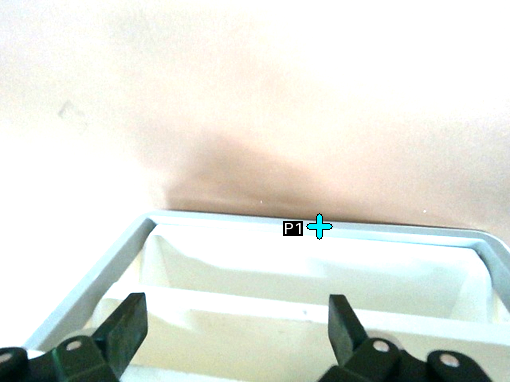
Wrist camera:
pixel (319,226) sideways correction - right 2.3 inches
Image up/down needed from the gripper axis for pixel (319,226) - up
